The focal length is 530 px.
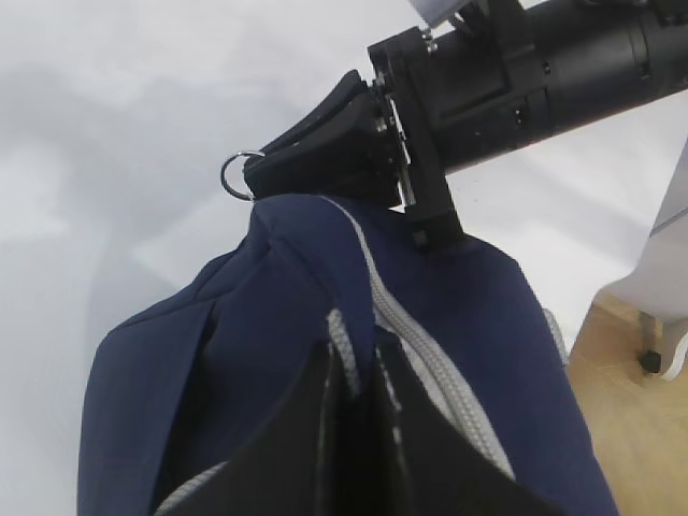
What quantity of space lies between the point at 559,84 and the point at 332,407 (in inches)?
6.24

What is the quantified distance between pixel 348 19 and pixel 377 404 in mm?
522

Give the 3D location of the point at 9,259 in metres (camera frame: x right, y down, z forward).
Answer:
(-0.225, 0.013, 0.360)

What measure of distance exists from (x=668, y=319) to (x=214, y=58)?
1.49m

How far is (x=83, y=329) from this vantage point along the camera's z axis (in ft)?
1.14

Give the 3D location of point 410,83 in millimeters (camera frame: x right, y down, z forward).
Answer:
(25, -59, 201)

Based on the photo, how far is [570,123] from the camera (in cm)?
20.7

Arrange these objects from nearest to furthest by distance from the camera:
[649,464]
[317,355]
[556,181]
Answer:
[317,355] → [556,181] → [649,464]

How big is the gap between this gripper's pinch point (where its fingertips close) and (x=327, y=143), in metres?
0.11

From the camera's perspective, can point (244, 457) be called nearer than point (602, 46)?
Yes

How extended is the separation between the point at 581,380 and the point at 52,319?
1.34 meters

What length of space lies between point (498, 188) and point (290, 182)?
1.067ft

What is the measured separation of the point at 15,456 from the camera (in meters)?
0.31

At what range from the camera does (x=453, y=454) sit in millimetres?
74

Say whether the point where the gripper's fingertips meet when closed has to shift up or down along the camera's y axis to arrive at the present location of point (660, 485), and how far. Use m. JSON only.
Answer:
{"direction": "down", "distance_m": 0.572}

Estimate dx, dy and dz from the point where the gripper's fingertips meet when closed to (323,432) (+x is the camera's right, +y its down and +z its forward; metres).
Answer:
(-0.006, -0.005, -0.037)

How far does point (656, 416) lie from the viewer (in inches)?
55.44

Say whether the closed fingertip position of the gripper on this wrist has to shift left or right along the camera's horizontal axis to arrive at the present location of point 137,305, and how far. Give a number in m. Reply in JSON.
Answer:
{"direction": "left", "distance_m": 0.144}

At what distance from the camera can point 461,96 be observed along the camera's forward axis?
201 mm

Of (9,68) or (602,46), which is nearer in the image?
(602,46)

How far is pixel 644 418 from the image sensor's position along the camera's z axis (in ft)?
4.57

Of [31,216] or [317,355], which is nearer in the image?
[317,355]

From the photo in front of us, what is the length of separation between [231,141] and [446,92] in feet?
0.91

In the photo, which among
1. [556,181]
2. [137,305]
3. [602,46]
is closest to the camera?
[602,46]

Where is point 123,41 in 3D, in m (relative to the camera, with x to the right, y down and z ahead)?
(-0.195, -0.176, 0.471)

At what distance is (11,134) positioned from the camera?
0.40 m

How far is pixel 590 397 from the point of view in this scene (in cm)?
136.5
